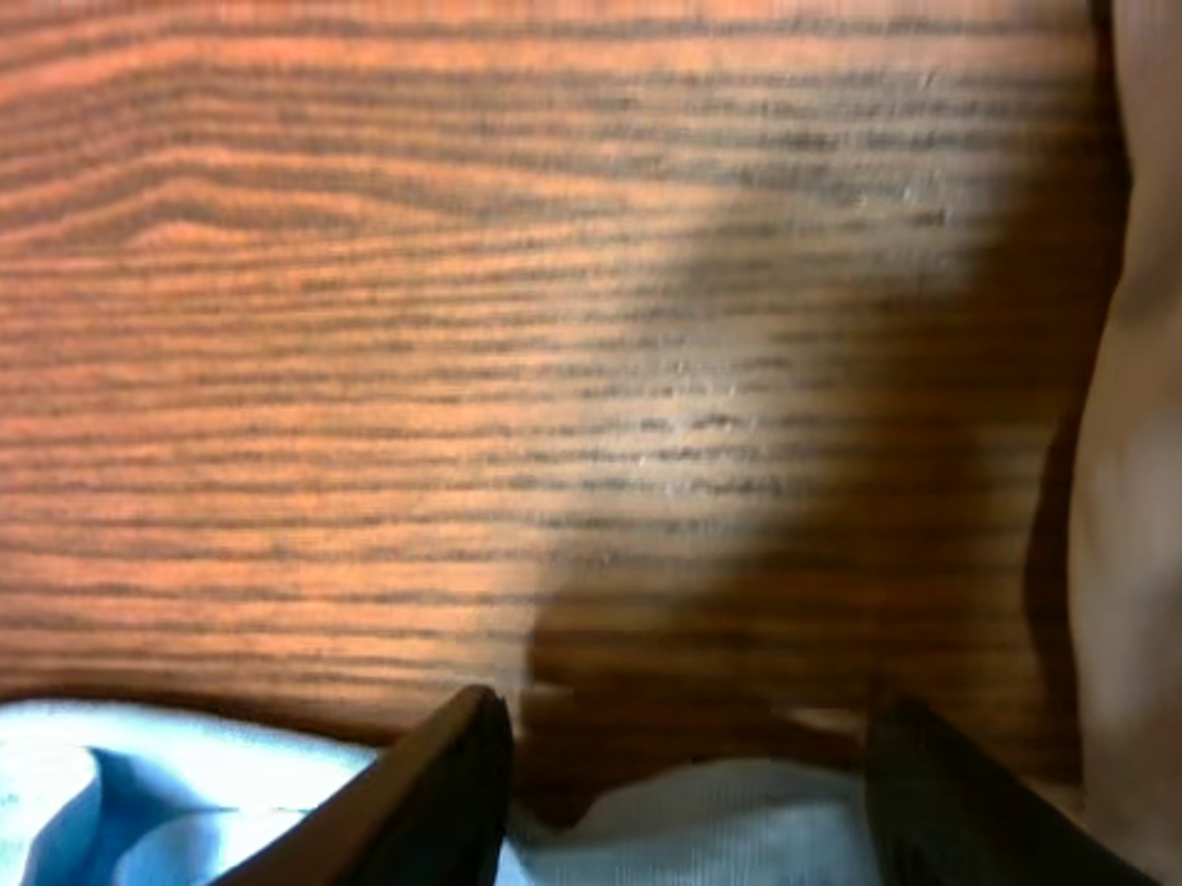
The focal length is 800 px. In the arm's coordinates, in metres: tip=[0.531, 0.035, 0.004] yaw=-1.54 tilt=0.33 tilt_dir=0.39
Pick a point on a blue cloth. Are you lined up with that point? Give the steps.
Blue cloth: at (65, 791)
Where the gripper would land: (692, 698)
Error right in the picture ≈ -0.087 m
Error up in the picture ≈ -0.015 m
Picture right, in the arm's axes = (cos(yaw), sin(yaw)) = (cos(-1.54), sin(-1.54)) = (0.031, -1.000)
Picture up, in the arm's axes = (-sin(yaw), cos(yaw)) = (1.000, 0.031)
Move = error right · picture right + error up · picture up = -0.087 · (0.031, -1.000) + (-0.015) · (1.000, 0.031) = (-0.018, 0.087) m
New position = tip + move = (0.531, 0.035) + (-0.018, 0.087) = (0.513, 0.122) m
Length of the move = √((-0.018)² + 0.087²) = 0.089 m
Lined up (within 0.02 m)? 0.089 ≥ 0.02, so no
